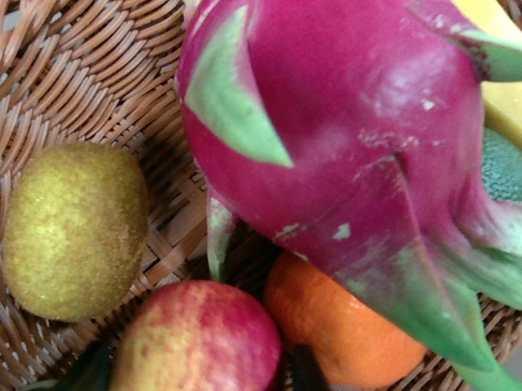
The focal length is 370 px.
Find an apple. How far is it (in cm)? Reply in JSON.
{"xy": [197, 383], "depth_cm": 12.0}
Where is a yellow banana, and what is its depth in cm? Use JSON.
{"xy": [504, 98], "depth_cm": 17.1}
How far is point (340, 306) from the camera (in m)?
0.143
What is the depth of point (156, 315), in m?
0.135
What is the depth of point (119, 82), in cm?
16.2
